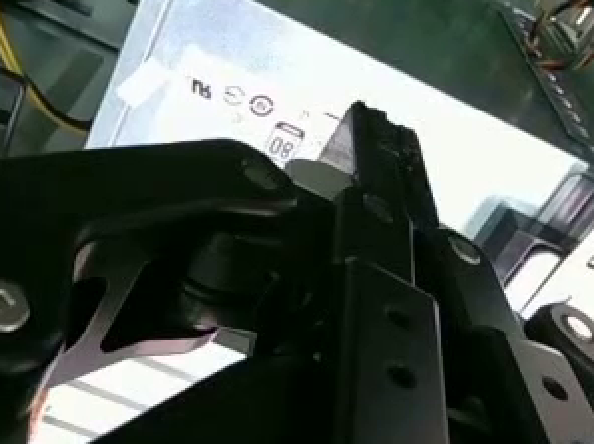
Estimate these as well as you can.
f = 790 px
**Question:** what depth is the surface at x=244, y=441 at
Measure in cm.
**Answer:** 7.9

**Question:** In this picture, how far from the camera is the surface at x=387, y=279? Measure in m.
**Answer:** 0.097

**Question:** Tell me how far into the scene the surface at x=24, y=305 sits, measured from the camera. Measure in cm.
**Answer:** 7.7

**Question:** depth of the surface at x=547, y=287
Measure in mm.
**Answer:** 233

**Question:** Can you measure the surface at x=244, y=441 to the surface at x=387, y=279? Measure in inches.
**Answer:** 1.1

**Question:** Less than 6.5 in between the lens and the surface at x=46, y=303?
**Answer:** Yes.

